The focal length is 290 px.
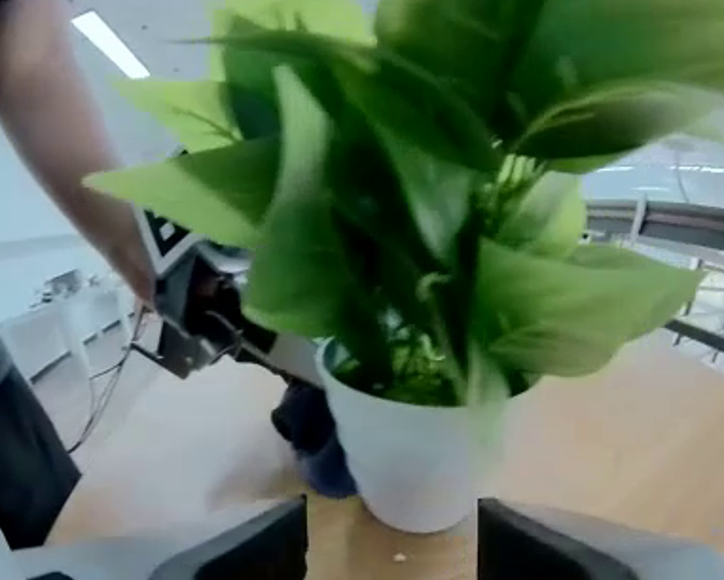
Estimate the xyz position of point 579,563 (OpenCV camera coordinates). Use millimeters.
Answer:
(50, 60, 35)

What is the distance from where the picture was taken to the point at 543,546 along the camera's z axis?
0.154ft

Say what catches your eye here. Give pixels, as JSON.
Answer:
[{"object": "white pot", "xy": [406, 440]}]

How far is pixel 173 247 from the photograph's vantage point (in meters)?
0.153

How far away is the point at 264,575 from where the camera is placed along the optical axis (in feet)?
0.198

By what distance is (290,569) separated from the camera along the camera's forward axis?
0.073 metres

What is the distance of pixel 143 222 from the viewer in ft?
0.518

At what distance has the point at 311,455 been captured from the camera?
16.7cm

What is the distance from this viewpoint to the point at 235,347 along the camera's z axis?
182 mm

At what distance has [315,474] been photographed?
0.163 meters

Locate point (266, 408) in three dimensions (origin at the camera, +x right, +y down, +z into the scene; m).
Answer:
(-0.120, 0.141, 0.321)
